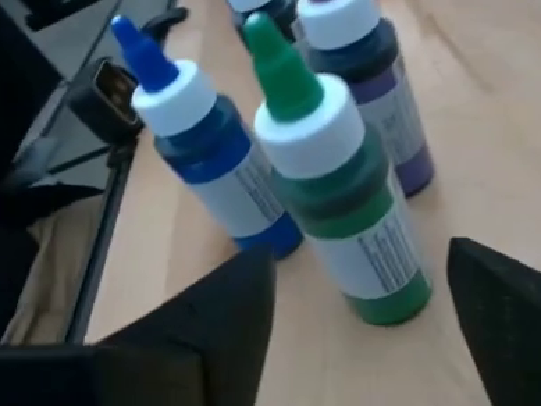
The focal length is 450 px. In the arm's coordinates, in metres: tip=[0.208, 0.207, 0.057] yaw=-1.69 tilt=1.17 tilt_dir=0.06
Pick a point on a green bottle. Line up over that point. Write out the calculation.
Green bottle: at (338, 191)
Spot straight below the gripper: (431, 367)
Offset right in the picture ≈ -0.006 m
Offset up in the picture ≈ 0.023 m
Picture right, in the arm's axes = (cos(yaw), sin(yaw)) = (cos(-1.69), sin(-1.69)) = (-0.119, -0.993)
Picture up, in the arm's axes = (-sin(yaw), cos(yaw)) = (0.993, -0.119)
Move = offset right · picture right + offset up · picture up = -0.006 · (-0.119, -0.993) + 0.023 · (0.993, -0.119) = (0.024, 0.003) m
Target = tip + move = (0.208, 0.207) + (0.024, 0.003) = (0.232, 0.210) m
Distance to move = √(0.024² + 0.003²) = 0.024 m
Already lined up (within 0.02 m)? 0.024 ≥ 0.02, so no
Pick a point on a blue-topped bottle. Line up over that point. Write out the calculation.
Blue-topped bottle: at (189, 114)
Spot straight below the gripper: (431, 367)
Offset right in the picture ≈ -0.055 m
Offset up in the picture ≈ 0.064 m
Picture right, in the arm's axes = (cos(yaw), sin(yaw)) = (cos(-1.69), sin(-1.69)) = (-0.119, -0.993)
Picture up, in the arm's axes = (-sin(yaw), cos(yaw)) = (0.993, -0.119)
Move = offset right · picture right + offset up · picture up = -0.055 · (-0.119, -0.993) + 0.064 · (0.993, -0.119) = (0.070, 0.047) m
Target = tip + move = (0.208, 0.207) + (0.070, 0.047) = (0.278, 0.254) m
Distance to move = √(0.070² + 0.047²) = 0.084 m
Already lined up (within 0.02 m)? 0.084 ≥ 0.02, so no
